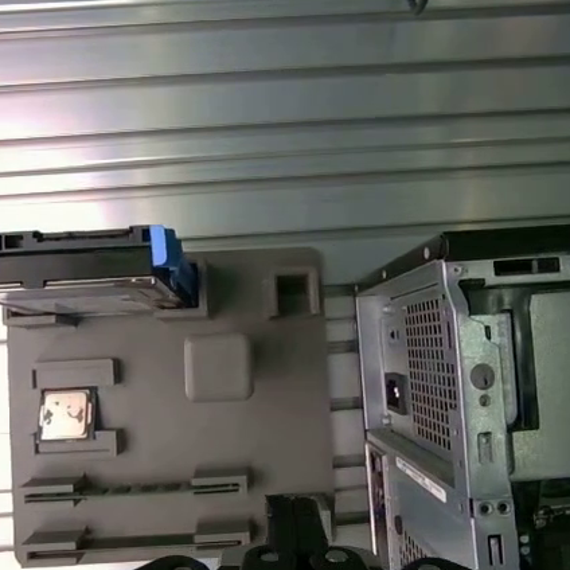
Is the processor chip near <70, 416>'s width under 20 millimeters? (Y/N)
N

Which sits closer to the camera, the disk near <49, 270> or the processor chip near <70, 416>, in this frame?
The disk

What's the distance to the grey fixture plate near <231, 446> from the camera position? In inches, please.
14.3 inches

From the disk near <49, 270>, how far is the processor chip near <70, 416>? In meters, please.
0.162 meters

